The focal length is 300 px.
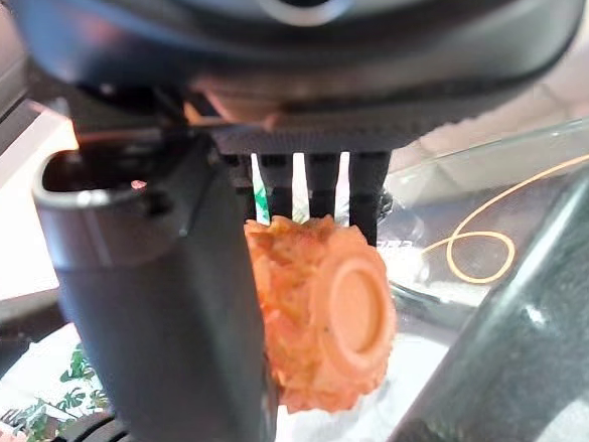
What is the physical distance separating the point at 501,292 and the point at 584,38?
400 millimetres

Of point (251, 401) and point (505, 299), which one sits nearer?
point (251, 401)

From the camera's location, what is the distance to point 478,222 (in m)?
0.322

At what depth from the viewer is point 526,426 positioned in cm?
17.1

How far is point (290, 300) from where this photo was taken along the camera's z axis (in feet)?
0.313

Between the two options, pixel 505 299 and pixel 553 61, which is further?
pixel 505 299

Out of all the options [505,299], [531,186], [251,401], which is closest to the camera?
[251,401]

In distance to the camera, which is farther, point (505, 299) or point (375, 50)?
point (505, 299)

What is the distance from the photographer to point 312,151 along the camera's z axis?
0.269 ft

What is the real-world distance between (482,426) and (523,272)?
0.395 feet

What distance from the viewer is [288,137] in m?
0.072

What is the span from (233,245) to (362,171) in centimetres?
7.0

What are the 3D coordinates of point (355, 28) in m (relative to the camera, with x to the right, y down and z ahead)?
(0.008, -0.025, 0.042)

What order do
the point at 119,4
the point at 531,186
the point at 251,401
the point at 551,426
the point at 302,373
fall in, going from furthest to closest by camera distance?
the point at 531,186 > the point at 551,426 > the point at 302,373 > the point at 251,401 > the point at 119,4

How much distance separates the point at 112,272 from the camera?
1.84 inches

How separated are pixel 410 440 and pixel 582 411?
11.0 centimetres

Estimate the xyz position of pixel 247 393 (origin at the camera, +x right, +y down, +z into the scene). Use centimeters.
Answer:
(-1.1, 4.0, 6.8)

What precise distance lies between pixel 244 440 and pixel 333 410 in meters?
0.038

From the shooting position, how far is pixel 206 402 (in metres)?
0.060

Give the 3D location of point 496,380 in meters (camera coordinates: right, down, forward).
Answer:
(0.135, 0.107, 0.199)

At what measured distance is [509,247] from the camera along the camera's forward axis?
0.874ft

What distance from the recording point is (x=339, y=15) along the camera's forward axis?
0.135 ft

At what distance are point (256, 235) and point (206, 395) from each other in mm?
59
